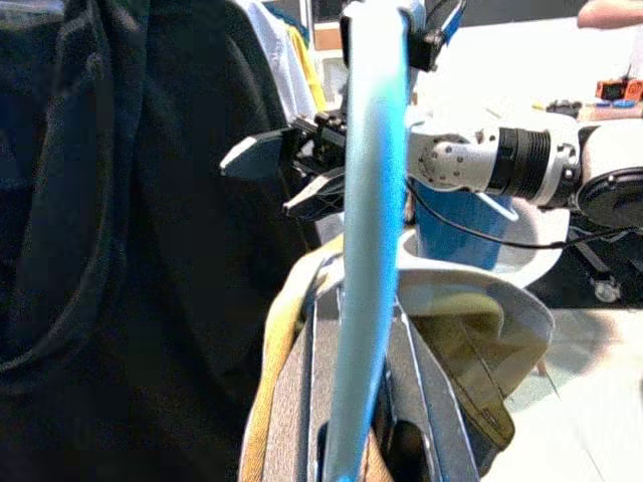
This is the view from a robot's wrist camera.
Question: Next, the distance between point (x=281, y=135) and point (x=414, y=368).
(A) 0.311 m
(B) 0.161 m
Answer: (A)

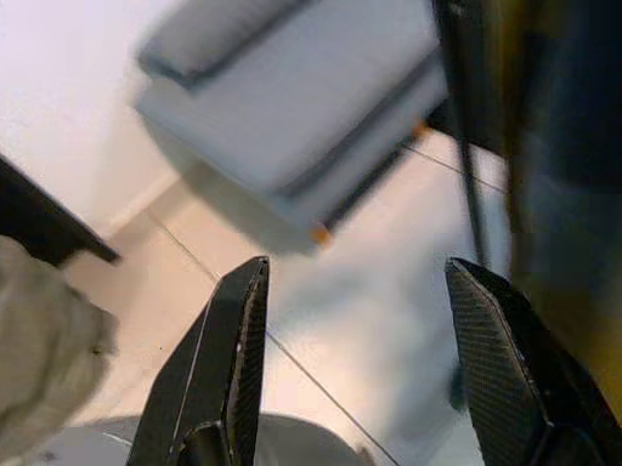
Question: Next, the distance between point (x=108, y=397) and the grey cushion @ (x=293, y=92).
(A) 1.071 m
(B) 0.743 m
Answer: (B)

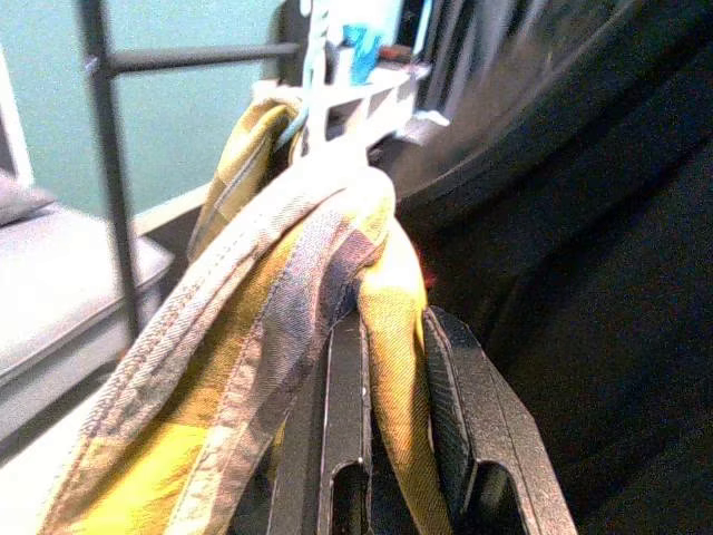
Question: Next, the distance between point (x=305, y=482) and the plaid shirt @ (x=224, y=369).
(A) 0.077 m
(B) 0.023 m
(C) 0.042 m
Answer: (C)

